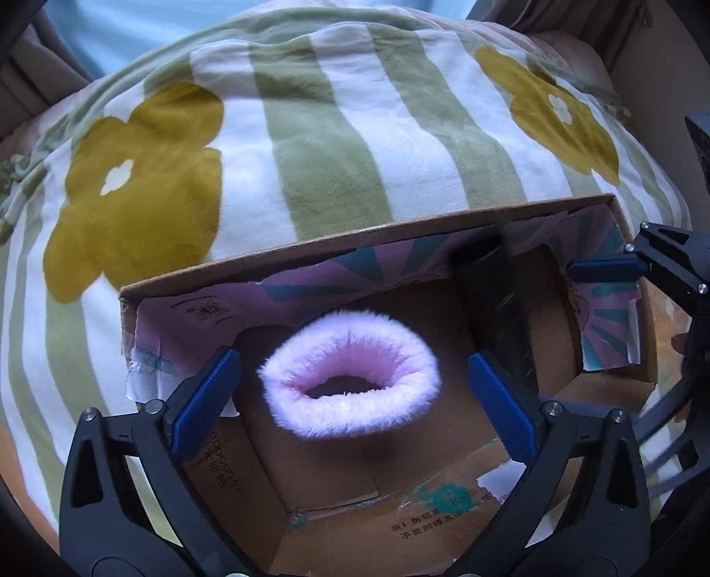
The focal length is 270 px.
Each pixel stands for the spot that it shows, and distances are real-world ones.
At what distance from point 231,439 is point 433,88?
36.9 cm

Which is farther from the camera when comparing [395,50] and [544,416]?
[395,50]

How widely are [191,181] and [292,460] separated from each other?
226 mm

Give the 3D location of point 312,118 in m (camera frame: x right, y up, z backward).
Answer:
(-0.036, 0.147, -0.210)

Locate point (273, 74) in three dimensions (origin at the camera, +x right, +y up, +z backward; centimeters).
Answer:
(-8.3, 22.0, -21.7)

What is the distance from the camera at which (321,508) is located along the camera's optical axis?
0.491 ft

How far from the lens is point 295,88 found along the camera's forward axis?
0.22 m

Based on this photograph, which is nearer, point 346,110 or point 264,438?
point 264,438

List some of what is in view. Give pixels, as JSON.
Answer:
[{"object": "fluffy pink ring", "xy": [350, 381]}, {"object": "open cardboard box", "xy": [356, 237]}]

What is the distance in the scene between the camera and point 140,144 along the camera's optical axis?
0.621 ft

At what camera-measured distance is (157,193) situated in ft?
0.58

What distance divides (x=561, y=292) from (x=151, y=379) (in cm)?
30.3

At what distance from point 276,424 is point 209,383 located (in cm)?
10.6

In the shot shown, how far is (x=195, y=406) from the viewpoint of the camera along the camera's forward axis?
2.82 inches

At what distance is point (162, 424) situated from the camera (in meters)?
0.06

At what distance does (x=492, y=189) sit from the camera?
19.4 cm

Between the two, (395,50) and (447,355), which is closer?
(447,355)

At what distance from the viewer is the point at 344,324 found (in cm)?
12.8
